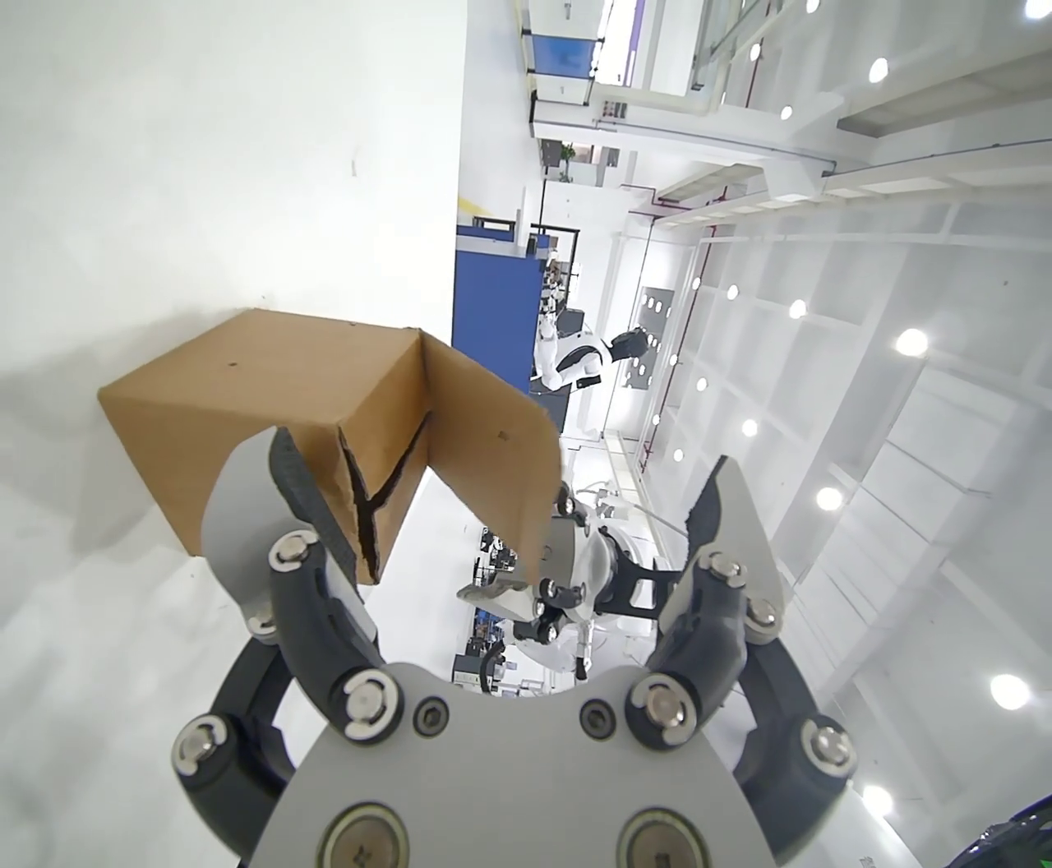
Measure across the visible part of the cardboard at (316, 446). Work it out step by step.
True span ≈ 15.2 cm
Edges: (109, 420), (559, 478)
Span in pixels = √((559 − 109)² + (478 − 420)²) = 454 px
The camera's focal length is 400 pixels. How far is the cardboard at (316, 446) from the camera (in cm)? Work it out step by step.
Distance from the camera = focal length × true span ÷ span in pixels = 400 × 15.2 ÷ 454 = 13.4 cm
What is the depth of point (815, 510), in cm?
471.7
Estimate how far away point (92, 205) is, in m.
0.103
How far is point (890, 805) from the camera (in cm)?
325.6
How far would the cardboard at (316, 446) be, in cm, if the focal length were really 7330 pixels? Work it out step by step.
Distance from the camera = focal length × true span ÷ span in pixels = 7330 × 15.2 ÷ 454 = 245.4 cm
